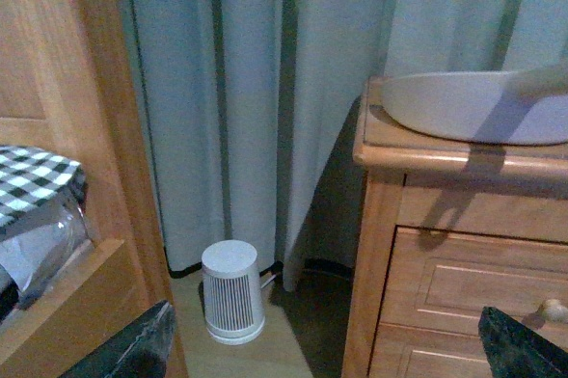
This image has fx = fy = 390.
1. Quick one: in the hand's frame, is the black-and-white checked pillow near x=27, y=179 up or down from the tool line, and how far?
Down by 50 mm.
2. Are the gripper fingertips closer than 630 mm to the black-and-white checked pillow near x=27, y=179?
Yep.
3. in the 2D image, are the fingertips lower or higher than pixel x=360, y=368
Higher.
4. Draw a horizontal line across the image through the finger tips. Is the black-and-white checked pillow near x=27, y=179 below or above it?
Above.
